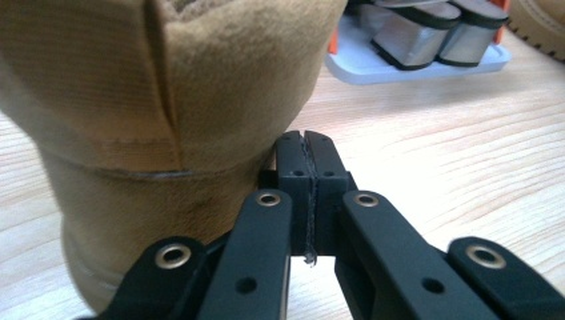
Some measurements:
Q1. If I'm looking through this camera, how far away is the spot at (55, 251)? Report lengths in cm. Digits only.
A1. 14.3

Q2. which is deeper the spot at (37, 230) or the spot at (376, 224)
A2. spot at (37, 230)

Q3. Which is further into the scene, the spot at (35, 156) or the spot at (539, 130)?
A3. spot at (539, 130)

Q4. Guess how far the spot at (69, 271) is from the lens. Report lengths in cm. Digits only.
A4. 13.9

Q5. the camera and the spot at (315, 247) more than 14cm apart? Yes or no?
A5. no

